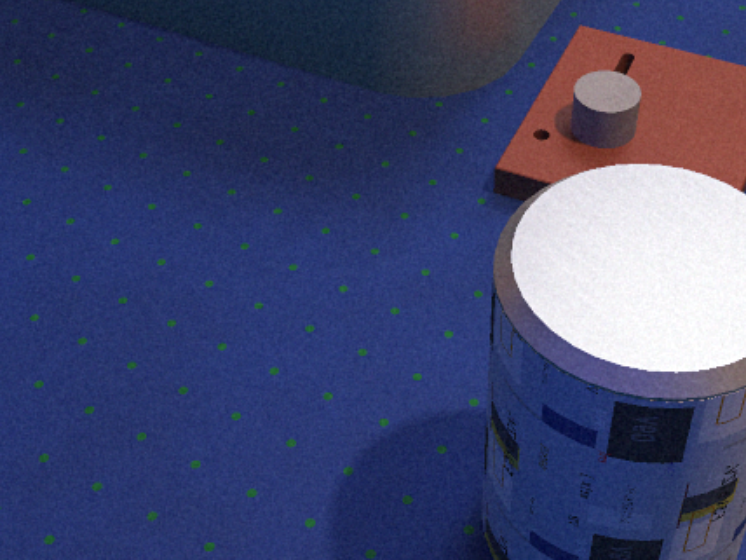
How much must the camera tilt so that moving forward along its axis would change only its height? Approximately 43 degrees.
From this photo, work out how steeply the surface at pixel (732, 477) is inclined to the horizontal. Approximately 90 degrees.
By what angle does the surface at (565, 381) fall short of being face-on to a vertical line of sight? Approximately 88 degrees.
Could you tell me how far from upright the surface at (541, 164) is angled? Approximately 90 degrees.
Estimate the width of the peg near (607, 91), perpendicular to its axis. Approximately 2.5 cm.
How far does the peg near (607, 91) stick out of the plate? Approximately 1.7 cm.
